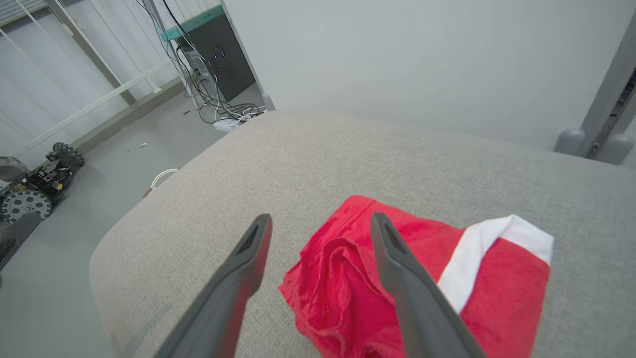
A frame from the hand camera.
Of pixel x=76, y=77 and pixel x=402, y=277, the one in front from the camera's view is pixel x=402, y=277.
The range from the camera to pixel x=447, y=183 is 0.273 metres.
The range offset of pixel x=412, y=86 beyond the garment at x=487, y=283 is 0.444 metres.
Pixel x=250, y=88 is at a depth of 1.757 metres.
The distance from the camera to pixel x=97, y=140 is 1.751 metres.
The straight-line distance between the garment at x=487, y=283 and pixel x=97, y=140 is 2.399 metres.
